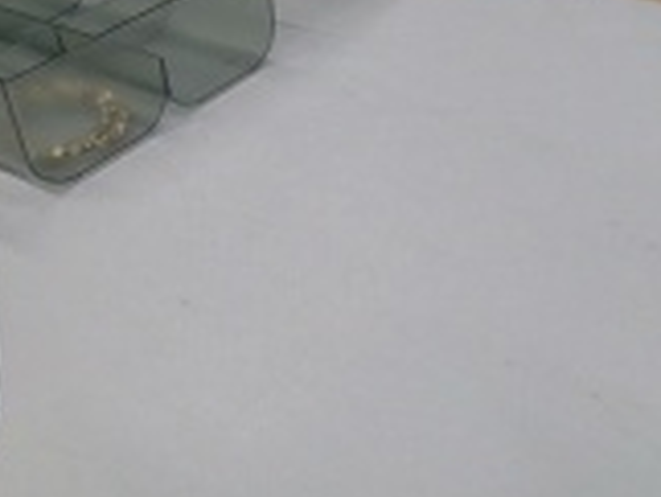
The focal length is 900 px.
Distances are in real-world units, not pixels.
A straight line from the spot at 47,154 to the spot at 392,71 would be 14 cm long.
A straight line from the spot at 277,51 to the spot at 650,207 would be 17 cm long.
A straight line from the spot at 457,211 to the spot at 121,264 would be 10 cm long.
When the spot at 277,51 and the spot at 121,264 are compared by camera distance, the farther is the spot at 277,51.
